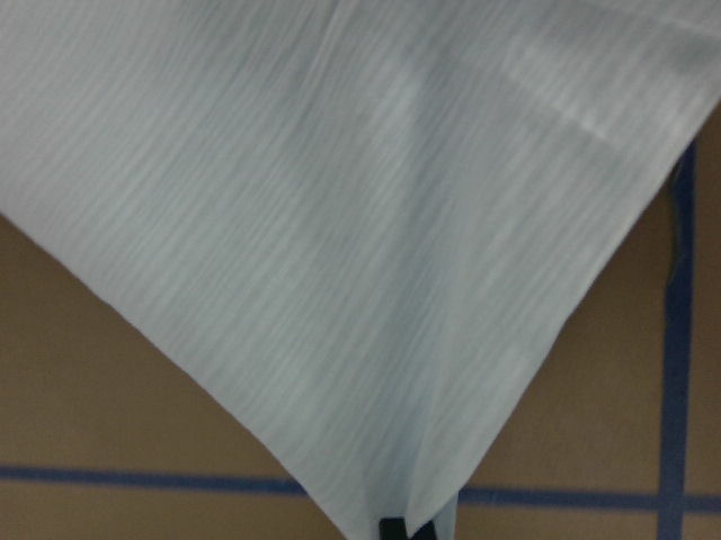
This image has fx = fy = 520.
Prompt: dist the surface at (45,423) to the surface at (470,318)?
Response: 221 mm

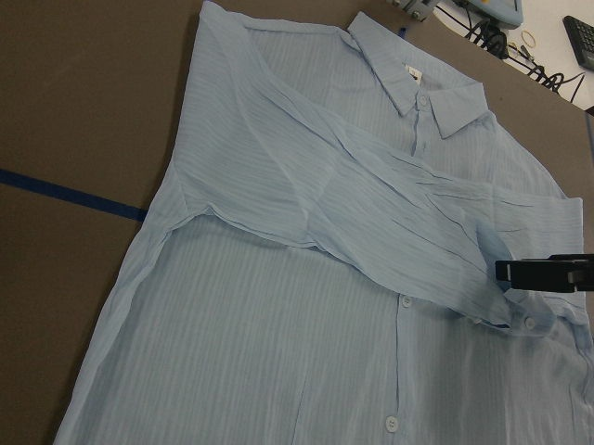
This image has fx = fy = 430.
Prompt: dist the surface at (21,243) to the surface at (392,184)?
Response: 336 mm

